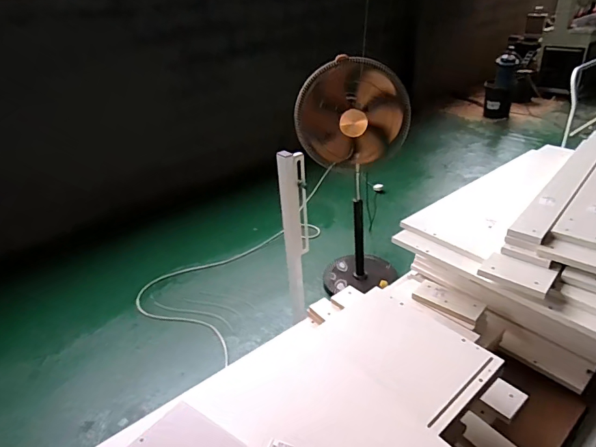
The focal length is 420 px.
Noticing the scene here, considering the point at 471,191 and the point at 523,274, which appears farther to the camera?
the point at 471,191

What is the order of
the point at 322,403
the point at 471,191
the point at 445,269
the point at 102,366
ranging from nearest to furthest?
the point at 322,403 → the point at 445,269 → the point at 471,191 → the point at 102,366

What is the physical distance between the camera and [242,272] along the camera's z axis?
2415mm

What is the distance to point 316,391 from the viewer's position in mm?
868

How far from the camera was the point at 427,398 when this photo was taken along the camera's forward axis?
843mm

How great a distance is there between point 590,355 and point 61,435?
72.70 inches

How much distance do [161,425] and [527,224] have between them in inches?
35.43

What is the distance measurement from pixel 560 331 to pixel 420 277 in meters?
0.408

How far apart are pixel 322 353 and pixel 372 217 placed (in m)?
2.044

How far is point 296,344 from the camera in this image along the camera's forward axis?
2.918 ft

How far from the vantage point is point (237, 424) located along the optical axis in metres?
0.813

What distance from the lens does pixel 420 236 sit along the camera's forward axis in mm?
1137

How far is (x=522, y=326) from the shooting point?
104.9 centimetres

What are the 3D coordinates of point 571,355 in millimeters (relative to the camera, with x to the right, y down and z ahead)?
(668, 323, 993)

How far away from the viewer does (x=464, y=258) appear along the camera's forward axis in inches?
40.14

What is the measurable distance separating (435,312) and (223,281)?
1530 mm

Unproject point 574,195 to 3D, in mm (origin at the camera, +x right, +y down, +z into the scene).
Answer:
(771, -79, 1136)

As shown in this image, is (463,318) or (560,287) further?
(463,318)

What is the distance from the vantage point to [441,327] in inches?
34.69

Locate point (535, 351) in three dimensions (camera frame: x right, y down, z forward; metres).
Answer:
(0.604, 0.326, 1.039)

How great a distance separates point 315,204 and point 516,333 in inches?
72.21

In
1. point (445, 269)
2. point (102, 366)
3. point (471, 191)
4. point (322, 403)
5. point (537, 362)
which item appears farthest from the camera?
point (102, 366)
